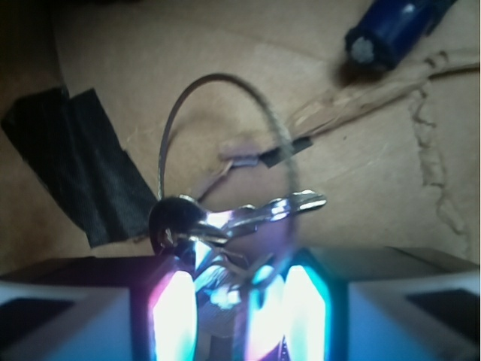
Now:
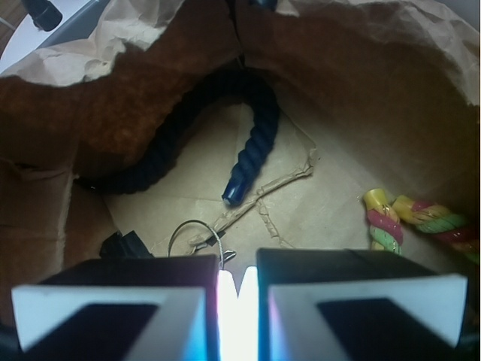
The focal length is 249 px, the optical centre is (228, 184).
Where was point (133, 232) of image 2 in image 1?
[92, 92]
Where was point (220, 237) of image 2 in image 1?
[297, 151]
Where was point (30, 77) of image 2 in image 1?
out of view
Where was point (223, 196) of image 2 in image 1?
[354, 35]
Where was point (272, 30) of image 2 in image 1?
out of view
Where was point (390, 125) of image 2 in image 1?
out of view
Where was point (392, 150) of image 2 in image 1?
out of view
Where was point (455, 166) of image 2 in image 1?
out of view
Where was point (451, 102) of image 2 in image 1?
out of view
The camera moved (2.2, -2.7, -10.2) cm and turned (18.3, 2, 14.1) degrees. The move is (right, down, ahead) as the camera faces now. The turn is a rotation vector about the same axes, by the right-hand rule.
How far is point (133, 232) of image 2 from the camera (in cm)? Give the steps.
Same point in image 1: (92, 92)
Lens distortion: too large to triangulate
Estimated depth ≈ 17.9 cm
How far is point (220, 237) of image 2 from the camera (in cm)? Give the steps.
Same point in image 1: (297, 151)
Lens distortion: small
With the camera's turn undone = (297, 151) rotated by (-18.3, -2, -14.1) degrees = (287, 216)
Disparity in x = 287 - 220 = 67 px
Pixels from centre = 287 - 228 = 59 px
Depth = (focal length * move right - pixels from centre * move ahead) / disparity = (249 * 2.2 - 59 * (-10.2)) / 67 = (547.8 - (-601.8)) / 67 = 1149.6 / 67 = 17.2 cm
